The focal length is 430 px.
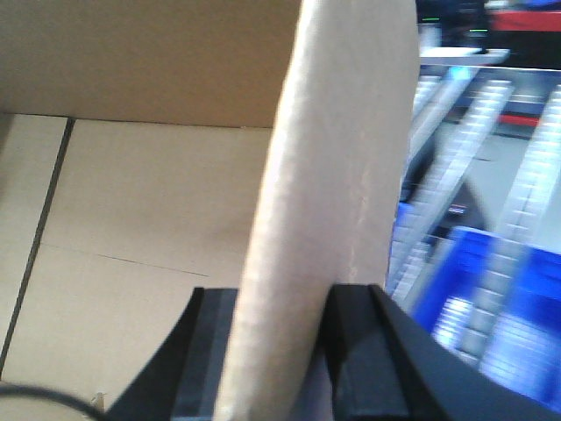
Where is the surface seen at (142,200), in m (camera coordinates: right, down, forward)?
(-0.122, 0.004, 0.385)

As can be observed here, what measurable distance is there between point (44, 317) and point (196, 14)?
30.7cm

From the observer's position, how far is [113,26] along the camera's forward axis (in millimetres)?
254

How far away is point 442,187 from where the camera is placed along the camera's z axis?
0.810 m

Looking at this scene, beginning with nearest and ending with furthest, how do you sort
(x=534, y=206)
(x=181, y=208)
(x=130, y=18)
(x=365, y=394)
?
(x=365, y=394) → (x=130, y=18) → (x=181, y=208) → (x=534, y=206)

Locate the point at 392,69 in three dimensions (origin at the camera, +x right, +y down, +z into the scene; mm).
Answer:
(42, -48, 169)

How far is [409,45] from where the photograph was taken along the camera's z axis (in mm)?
205

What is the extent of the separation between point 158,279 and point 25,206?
0.173m

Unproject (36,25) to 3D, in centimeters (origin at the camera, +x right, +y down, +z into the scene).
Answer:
(-15.0, -10.4, 27.0)

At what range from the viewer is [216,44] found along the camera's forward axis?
0.244 m

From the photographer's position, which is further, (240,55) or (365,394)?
(240,55)

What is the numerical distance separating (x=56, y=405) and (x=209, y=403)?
34.2 cm

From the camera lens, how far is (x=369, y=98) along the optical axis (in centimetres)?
13.6

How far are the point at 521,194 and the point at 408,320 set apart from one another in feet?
2.397

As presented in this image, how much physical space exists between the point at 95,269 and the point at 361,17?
340mm

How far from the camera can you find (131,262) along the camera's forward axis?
0.372m

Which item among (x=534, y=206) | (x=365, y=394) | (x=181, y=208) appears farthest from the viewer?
(x=534, y=206)

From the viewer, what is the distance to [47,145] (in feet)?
1.426

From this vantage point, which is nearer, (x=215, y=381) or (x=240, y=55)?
(x=215, y=381)

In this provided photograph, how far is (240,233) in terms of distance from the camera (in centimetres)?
34.7

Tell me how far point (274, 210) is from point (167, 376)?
0.035 meters

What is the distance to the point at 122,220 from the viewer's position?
38.6 cm

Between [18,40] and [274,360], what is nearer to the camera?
[274,360]
